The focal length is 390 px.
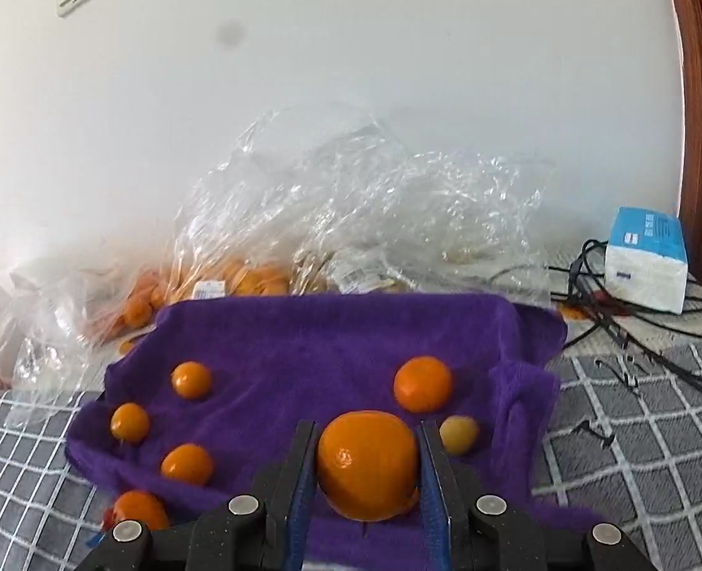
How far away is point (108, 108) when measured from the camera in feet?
1.402

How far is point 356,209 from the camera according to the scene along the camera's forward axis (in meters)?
0.409

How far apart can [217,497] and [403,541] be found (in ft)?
0.339

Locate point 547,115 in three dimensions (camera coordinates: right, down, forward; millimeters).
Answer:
(225, -207, 383)

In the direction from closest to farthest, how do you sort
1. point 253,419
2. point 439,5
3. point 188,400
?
point 253,419, point 188,400, point 439,5

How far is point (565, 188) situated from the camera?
0.418 m

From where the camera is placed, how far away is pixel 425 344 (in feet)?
1.004

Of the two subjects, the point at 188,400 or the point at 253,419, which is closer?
the point at 253,419

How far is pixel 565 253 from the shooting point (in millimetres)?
412

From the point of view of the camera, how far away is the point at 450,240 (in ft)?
1.299

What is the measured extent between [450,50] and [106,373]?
47.9 centimetres

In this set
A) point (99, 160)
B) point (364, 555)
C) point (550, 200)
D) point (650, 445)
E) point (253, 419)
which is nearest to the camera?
point (364, 555)

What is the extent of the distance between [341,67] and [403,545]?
1.449 feet

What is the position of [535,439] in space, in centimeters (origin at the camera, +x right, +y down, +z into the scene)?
(10.3, 8.4, 18.6)

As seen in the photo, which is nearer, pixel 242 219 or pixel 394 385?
pixel 394 385

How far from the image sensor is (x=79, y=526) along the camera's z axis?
19.9 centimetres

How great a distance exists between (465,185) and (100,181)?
505mm

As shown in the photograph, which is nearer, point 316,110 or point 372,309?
point 372,309

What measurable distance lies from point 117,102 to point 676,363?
69.6cm

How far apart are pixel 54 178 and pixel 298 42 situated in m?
0.442

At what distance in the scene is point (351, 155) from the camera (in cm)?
41.5

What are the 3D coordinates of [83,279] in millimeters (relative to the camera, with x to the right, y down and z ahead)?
(-351, -19, 422)

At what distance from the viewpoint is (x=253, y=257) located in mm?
438
